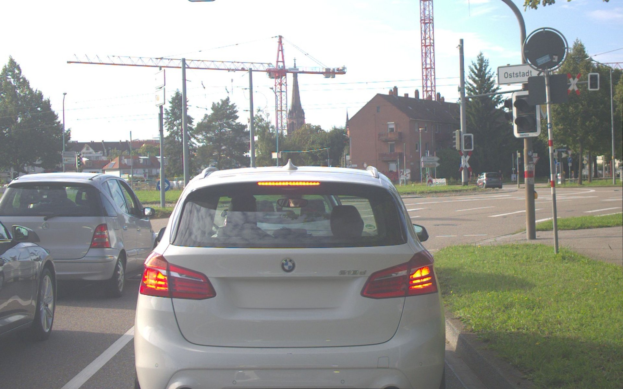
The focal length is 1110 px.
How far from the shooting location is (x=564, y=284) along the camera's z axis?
43.5 ft

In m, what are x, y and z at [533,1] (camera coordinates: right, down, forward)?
(1.93, -1.62, 9.56)

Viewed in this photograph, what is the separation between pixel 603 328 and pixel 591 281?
3.93 metres

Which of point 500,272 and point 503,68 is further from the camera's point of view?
point 503,68

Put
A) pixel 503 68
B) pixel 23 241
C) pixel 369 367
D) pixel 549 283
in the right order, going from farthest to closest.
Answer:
pixel 503 68 → pixel 549 283 → pixel 23 241 → pixel 369 367

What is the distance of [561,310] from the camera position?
35.1 feet

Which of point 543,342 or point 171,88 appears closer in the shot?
point 543,342

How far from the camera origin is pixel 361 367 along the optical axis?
18.9 ft

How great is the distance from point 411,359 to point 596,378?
195cm

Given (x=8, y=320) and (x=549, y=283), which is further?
(x=549, y=283)

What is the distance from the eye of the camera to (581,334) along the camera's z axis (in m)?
9.06

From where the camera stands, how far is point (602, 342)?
848 cm

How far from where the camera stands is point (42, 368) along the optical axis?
8821mm

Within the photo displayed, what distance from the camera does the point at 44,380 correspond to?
8332 millimetres

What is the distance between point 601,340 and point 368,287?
3.39m

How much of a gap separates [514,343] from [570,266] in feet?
22.7

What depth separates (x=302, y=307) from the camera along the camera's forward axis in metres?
5.87

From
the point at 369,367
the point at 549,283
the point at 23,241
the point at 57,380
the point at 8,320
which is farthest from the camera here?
the point at 549,283

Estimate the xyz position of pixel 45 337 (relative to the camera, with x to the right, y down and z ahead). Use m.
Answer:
(-2.37, 1.31, 9.96)

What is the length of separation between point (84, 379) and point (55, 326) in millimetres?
1982

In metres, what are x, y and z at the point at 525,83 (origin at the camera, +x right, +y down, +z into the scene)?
(4.61, -2.27, 23.68)

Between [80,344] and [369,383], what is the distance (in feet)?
16.3

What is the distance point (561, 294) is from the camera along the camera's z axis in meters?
11.9
